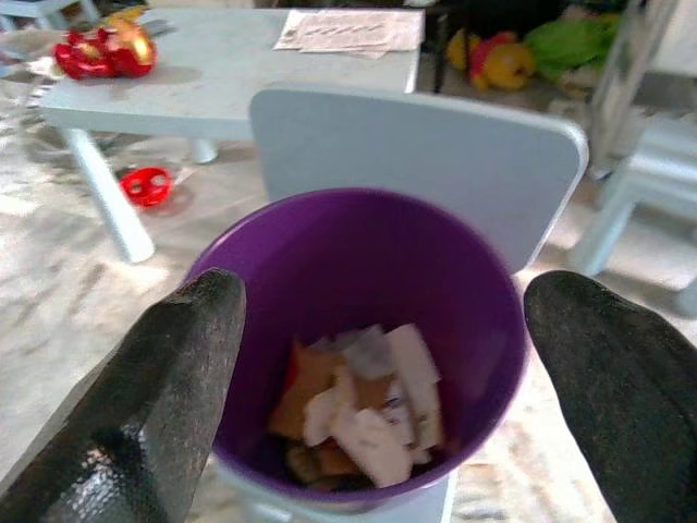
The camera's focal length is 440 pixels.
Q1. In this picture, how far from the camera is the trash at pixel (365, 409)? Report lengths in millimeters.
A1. 548 millimeters

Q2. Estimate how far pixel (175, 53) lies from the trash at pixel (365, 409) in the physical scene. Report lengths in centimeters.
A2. 88.6 centimeters

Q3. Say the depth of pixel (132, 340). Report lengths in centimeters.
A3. 6.7 centimeters

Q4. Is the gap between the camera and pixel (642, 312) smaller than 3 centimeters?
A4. nope

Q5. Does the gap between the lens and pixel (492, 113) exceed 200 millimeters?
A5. yep

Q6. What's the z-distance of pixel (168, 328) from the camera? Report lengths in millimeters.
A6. 69 millimeters

